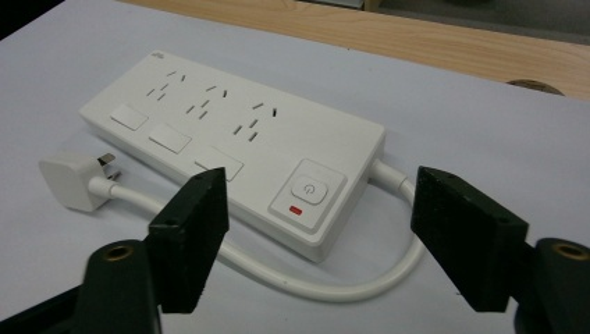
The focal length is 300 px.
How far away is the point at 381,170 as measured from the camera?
0.580 ft

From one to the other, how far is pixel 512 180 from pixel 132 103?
25.9 cm

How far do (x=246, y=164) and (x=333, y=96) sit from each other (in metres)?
0.10

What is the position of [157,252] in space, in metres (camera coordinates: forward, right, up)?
(0.068, -0.031, -0.019)

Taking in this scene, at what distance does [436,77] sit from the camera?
0.23 metres

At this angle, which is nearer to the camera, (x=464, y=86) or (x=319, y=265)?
(x=319, y=265)

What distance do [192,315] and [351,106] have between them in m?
0.17

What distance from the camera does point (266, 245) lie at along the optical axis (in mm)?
173

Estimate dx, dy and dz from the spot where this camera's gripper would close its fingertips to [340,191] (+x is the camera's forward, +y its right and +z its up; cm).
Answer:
(4.6, 1.5, -0.4)

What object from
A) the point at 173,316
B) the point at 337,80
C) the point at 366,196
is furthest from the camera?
the point at 337,80

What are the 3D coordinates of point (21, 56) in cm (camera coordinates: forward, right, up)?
(33.9, -30.7, 12.6)

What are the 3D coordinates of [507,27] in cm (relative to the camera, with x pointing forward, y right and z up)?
(123.8, 88.3, 58.2)

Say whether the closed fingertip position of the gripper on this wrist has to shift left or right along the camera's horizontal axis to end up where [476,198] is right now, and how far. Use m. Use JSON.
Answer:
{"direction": "right", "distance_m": 0.038}

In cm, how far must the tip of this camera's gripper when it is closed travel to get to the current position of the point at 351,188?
5.2

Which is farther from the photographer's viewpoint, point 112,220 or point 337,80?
point 337,80

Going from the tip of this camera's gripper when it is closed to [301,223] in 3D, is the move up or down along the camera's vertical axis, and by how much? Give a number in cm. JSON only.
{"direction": "down", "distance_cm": 1.9}

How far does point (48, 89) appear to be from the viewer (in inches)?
11.63

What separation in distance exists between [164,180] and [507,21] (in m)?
1.57

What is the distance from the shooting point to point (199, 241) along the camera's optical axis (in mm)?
77

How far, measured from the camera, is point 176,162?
0.611 feet

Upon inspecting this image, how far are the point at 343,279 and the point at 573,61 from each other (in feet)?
0.88

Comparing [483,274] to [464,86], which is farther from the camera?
[464,86]

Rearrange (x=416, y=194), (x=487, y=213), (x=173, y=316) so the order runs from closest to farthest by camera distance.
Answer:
(x=487, y=213)
(x=416, y=194)
(x=173, y=316)

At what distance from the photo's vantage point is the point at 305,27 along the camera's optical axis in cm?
32.9

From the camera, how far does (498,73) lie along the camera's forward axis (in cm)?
25.4

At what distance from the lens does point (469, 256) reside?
7.6 centimetres

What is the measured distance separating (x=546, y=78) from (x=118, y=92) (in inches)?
13.48
